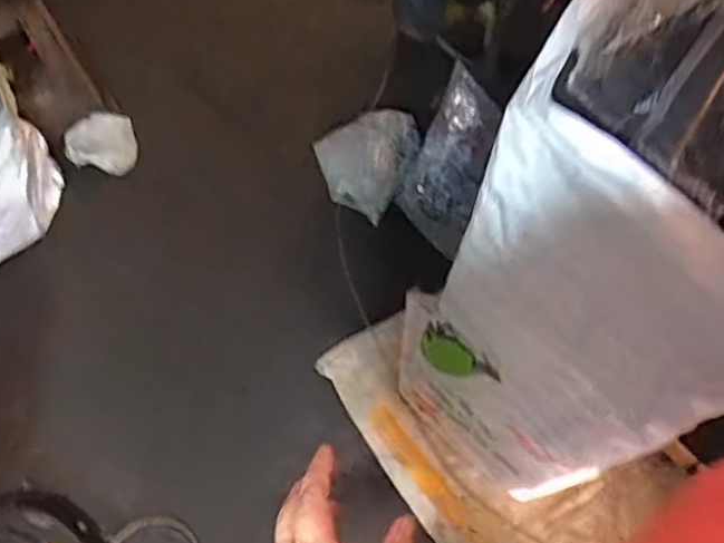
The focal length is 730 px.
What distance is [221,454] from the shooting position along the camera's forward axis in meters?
1.85

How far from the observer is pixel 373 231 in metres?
1.62

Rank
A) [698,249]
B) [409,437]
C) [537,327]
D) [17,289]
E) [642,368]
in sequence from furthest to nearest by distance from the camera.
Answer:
[17,289] → [409,437] → [537,327] → [642,368] → [698,249]

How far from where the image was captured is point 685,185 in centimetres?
55.6

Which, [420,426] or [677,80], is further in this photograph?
[420,426]

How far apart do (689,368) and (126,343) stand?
1.45 metres

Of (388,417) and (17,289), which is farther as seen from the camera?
(17,289)

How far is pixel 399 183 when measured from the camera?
5.141 feet

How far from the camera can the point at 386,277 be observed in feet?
5.49

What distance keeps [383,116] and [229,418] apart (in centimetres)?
84.9

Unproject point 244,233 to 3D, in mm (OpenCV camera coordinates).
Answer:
(-298, -96, 1851)

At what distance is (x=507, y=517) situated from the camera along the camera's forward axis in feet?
4.30

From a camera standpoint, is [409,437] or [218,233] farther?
[218,233]

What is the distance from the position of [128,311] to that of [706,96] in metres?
1.50

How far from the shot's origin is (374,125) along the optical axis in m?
1.62

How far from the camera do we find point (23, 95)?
1710mm

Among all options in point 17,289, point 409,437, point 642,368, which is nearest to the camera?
point 642,368

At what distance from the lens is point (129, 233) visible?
5.894 feet

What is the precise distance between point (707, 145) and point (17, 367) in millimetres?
1561

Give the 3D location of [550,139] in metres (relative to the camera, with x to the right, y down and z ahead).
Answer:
(0.151, -0.105, 0.607)

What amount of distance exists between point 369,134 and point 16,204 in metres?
0.77

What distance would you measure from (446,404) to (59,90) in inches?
47.59

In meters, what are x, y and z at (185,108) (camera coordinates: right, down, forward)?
(-0.422, -0.388, 1.749)
